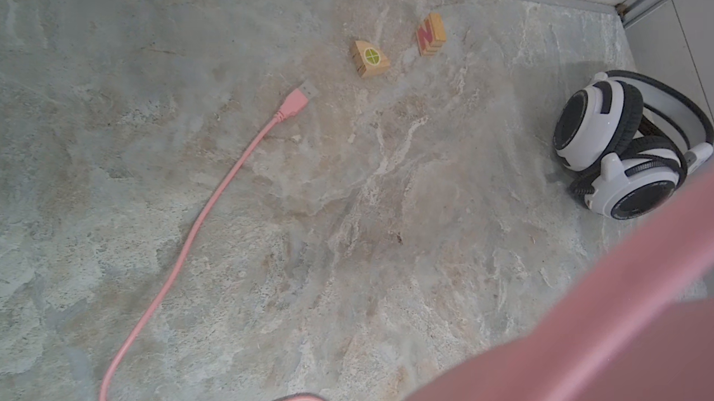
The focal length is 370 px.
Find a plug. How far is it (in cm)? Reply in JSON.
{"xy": [305, 94], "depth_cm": 34.1}
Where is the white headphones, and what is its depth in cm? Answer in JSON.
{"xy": [614, 142], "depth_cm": 40.0}
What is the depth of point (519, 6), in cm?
51.1
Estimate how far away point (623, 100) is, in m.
0.395
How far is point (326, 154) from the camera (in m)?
0.344
